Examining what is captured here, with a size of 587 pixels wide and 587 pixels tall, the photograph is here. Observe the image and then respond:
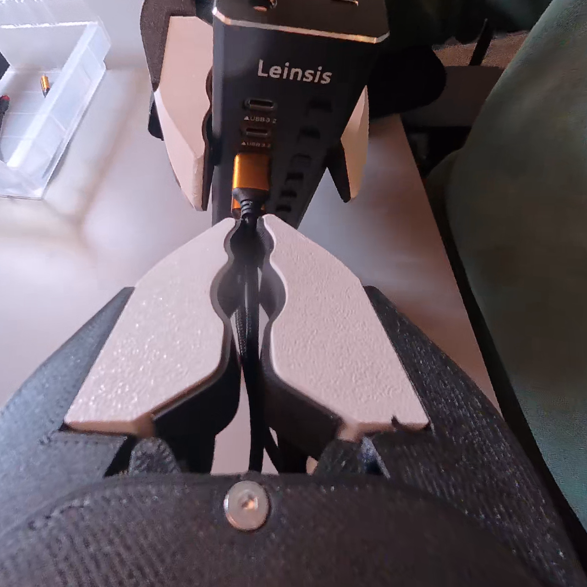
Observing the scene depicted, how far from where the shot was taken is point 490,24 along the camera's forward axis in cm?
35.4

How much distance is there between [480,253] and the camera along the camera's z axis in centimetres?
26.4

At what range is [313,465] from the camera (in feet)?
0.782

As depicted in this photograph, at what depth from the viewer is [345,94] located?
4.61 inches

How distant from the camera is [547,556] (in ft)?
0.189

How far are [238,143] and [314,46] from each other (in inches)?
1.77

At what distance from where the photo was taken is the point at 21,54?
374mm

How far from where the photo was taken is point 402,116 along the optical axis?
424 millimetres

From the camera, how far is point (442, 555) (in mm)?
52

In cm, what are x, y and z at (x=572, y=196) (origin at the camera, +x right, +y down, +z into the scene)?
(14.4, -5.3, 20.9)

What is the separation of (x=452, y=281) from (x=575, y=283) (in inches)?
3.06

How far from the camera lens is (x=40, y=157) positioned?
0.964 feet

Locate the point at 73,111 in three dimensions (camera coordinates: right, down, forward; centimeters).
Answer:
(-22.2, -18.3, 32.7)

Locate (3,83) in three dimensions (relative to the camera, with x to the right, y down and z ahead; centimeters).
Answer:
(-35.6, -25.7, 38.4)

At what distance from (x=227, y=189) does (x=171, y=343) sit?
10.0 cm

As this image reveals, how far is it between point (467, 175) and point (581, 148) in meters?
0.081

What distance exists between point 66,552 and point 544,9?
1.426 feet

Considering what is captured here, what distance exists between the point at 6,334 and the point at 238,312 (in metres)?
0.257
